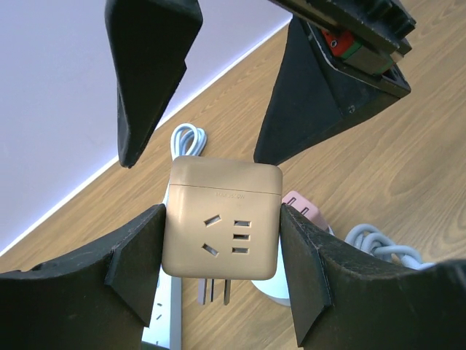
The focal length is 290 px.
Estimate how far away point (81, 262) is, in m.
0.076
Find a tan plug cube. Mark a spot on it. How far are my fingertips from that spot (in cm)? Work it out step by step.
Where the fingertips would meet: pixel (223, 210), depth ≈ 14.9 cm
Tan plug cube: pixel (222, 219), depth ≈ 13.3 cm
Ahead = object depth - fingertip depth = 13.3 - 14.9 = -1.6 cm
Right of the fingertips ≈ 0.0 cm
Down from the fingertips ≈ 0.3 cm
Straight-line distance = sqrt(ahead^2 + right^2 + down^2) = sqrt((-1.6)^2 + 0.0^2 + 0.3^2) = 1.6 cm
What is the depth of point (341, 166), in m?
0.368
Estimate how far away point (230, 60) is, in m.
0.648
